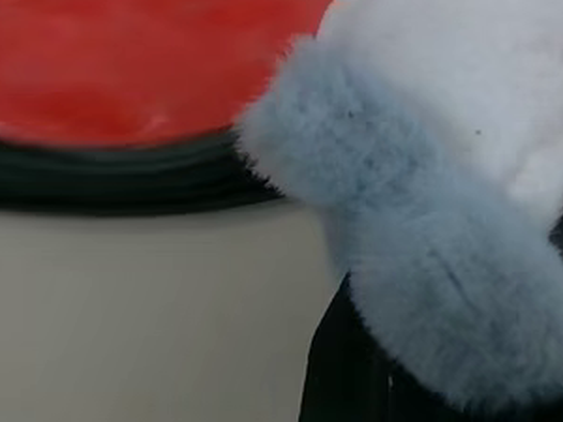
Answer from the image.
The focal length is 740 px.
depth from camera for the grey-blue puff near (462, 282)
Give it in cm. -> About 6 centimeters.
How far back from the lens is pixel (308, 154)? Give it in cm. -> About 6 centimeters.
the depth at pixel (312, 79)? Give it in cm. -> About 7 centimeters.
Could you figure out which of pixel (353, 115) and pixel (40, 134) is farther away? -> Pixel (40, 134).
